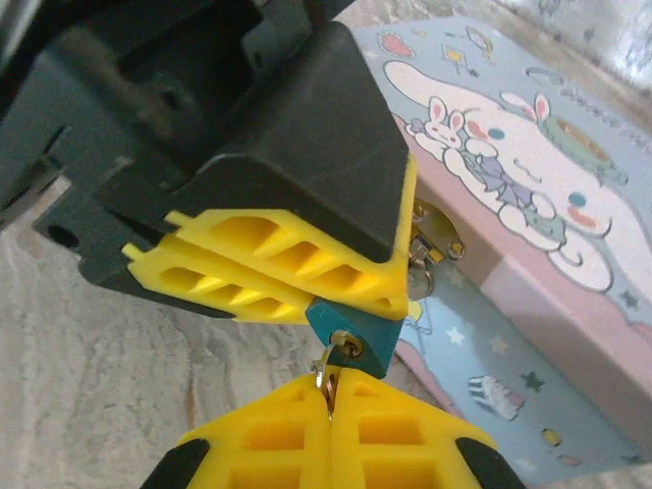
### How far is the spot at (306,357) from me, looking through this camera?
15 cm.

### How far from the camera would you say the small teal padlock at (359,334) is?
9 cm.

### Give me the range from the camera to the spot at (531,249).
11 cm.

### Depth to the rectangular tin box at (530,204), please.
12 cm.

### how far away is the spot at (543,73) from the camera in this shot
18 cm.

